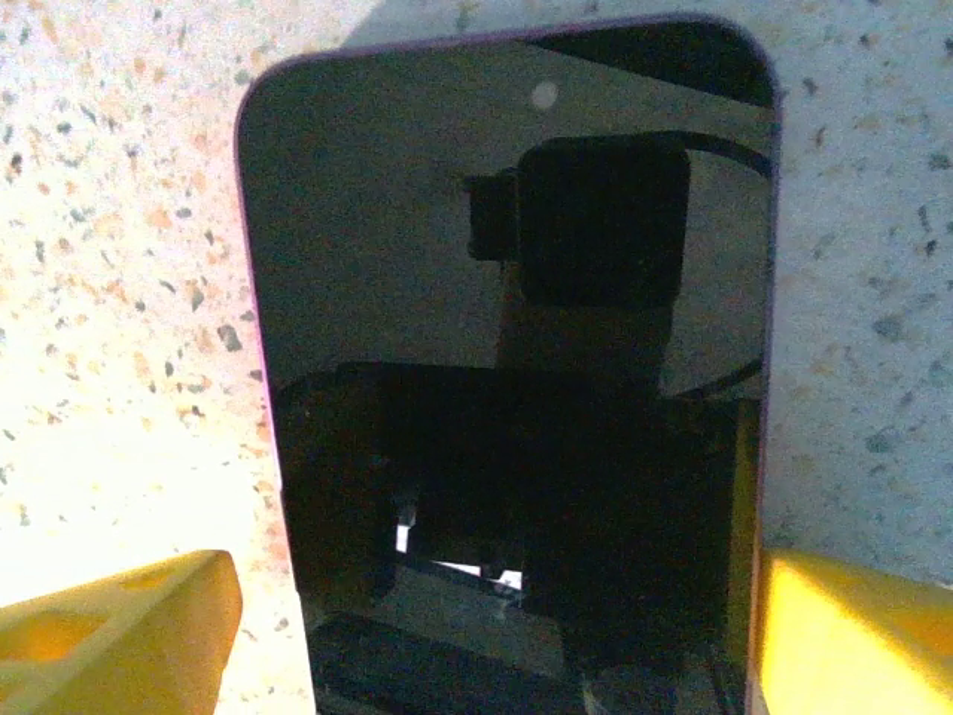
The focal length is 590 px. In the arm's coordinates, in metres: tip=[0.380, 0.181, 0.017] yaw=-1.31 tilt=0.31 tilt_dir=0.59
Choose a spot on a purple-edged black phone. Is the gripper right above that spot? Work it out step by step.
Purple-edged black phone: at (507, 297)
Spot straight below the gripper: (488, 573)
Gap right in the picture ≈ 0.003 m
Gap up in the picture ≈ 0.045 m
Picture right, in the arm's axes = (cos(yaw), sin(yaw)) = (cos(-1.31), sin(-1.31)) = (0.258, -0.966)
Picture up, in the arm's axes = (-sin(yaw), cos(yaw)) = (0.966, 0.258)
Move = gap right * picture right + gap up * picture up = 0.003 * (0.258, -0.966) + 0.045 * (0.966, 0.258) = (0.044, 0.009) m
New position = tip + move = (0.380, 0.181) + (0.044, 0.009) = (0.424, 0.190) m
Distance to move = sqrt(0.044^2 + 0.009^2) = 0.045 m
Lined up (within 0.02 m)? 0.045 >= 0.02, so no
